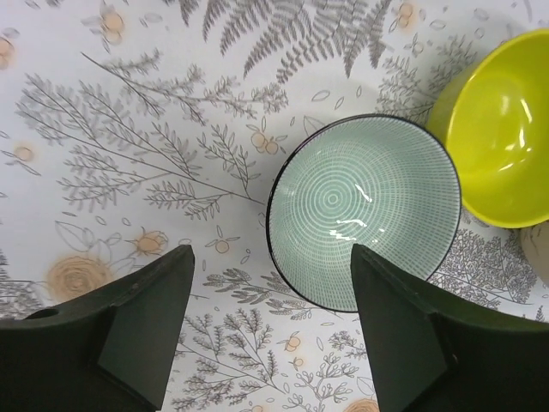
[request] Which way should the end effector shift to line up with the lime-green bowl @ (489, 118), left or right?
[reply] right
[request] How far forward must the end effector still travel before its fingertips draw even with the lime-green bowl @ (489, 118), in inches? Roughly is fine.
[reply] about 5 inches
